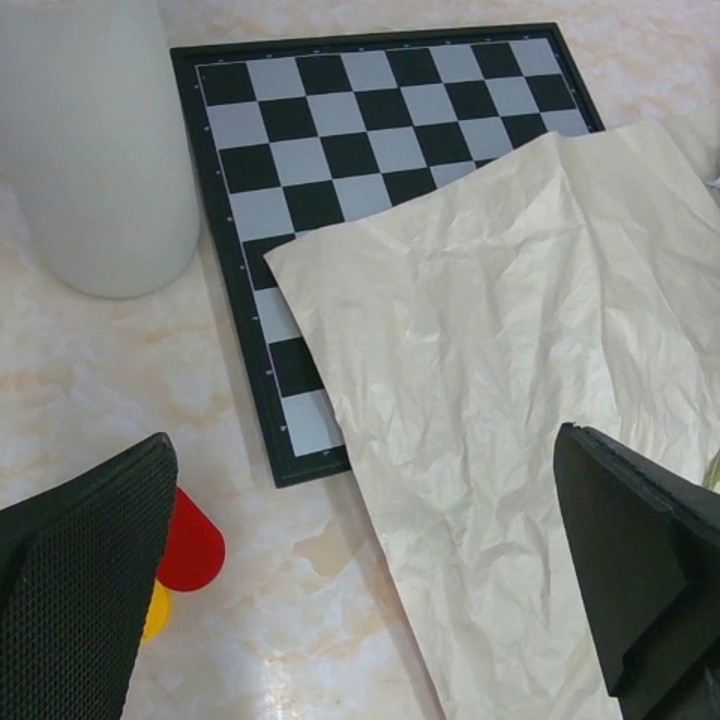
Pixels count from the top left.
how far ahead of the gripper tips is the white vase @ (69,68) along its axis
Give it in inches. Roughly is fine.
Answer:
6 inches or so.
Find which of the paper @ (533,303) and the chessboard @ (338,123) is closer to the robot's fingertips.
Answer:
The paper — that one's closer.
what sideways move puts the gripper in line with the white vase? Give it in inches. Roughly is fine.
Answer:
My estimate is 4 inches to the left.
